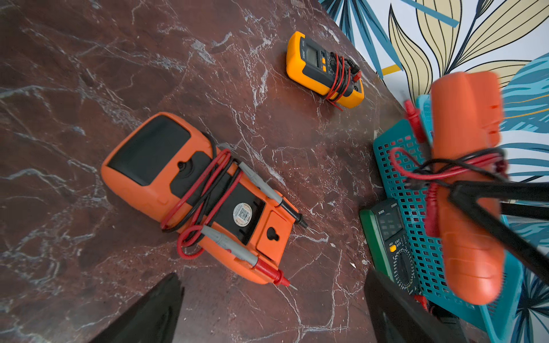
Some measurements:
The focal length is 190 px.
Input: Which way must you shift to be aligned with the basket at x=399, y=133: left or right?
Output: right
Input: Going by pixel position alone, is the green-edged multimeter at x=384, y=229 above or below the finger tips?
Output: above
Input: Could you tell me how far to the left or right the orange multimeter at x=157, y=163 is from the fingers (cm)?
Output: left: 8.9cm
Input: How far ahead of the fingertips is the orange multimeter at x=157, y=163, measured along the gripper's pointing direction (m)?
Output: 0.071m
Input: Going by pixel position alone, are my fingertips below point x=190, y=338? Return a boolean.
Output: false
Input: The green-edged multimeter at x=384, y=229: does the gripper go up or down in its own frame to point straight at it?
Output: down
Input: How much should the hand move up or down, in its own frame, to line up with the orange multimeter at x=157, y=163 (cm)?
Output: up: 2.6cm
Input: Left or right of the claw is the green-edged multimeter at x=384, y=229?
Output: right
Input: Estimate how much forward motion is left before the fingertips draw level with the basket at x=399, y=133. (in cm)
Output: 25.6cm
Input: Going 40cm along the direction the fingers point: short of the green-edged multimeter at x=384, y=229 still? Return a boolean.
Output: false
